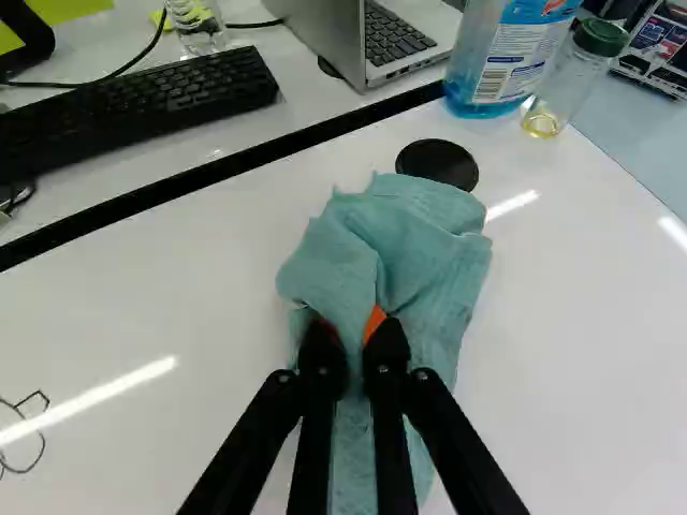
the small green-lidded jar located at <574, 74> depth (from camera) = 24.2 centimetres
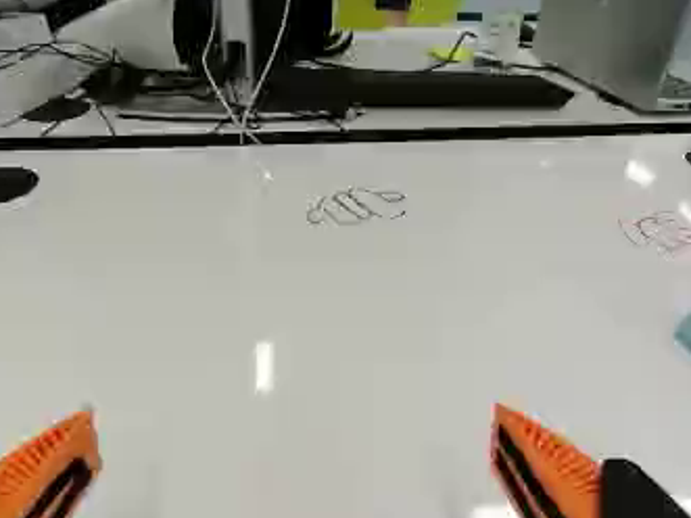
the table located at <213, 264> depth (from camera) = 39.9 centimetres
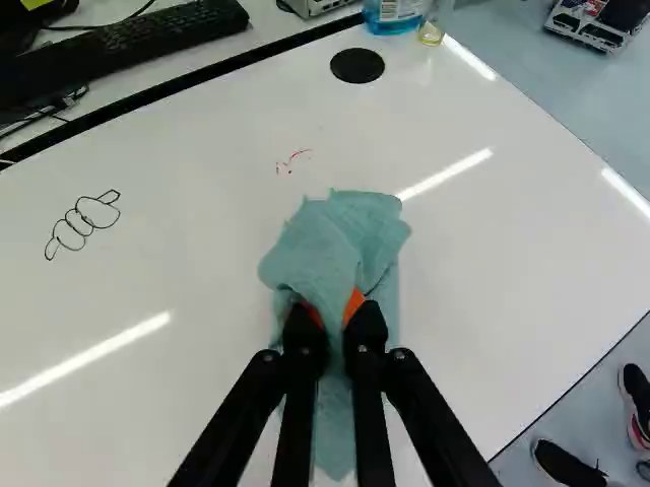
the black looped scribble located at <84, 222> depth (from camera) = 29.6 centimetres
